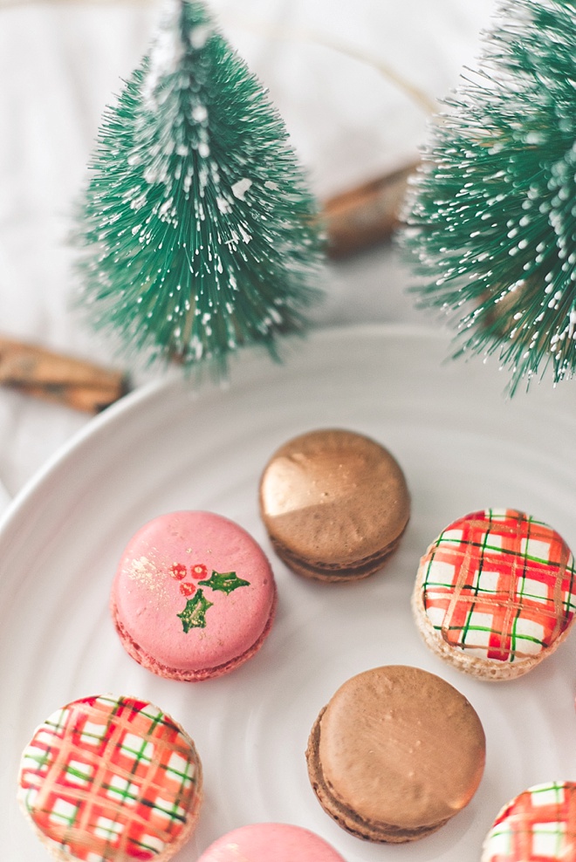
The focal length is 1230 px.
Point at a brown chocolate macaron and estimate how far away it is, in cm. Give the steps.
Pixel: (395, 754)
Endpoints: (327, 811), (463, 696)
Apparent size = sqrt((463 - 327)^2 + (811 - 696)^2) = 178 px
Physical size ≈ 4.4 cm
Distance = focal length * physical size / apparent size = 1230 * 4.4 / 178 = 30.4 cm
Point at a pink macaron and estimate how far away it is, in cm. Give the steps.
Pixel: (192, 595)
Endpoints: (185, 679), (201, 511)
Apparent size = sqrt((201 - 185)^2 + (679 - 511)^2) = 169 px
Physical size ≈ 4.4 cm
Distance = focal length * physical size / apparent size = 1230 * 4.4 / 169 = 32.0 cm
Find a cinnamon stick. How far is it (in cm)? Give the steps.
Pixel: (366, 213)
Endpoints: (327, 249), (416, 166)
Apparent size = sqrt((416 - 327)^2 + (249 - 166)^2) = 122 px
Physical size ≈ 3.9 cm
Distance = focal length * physical size / apparent size = 1230 * 3.9 / 122 = 39.3 cm
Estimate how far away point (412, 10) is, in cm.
43.3
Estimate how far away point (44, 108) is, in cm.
41.5
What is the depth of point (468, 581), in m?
0.319
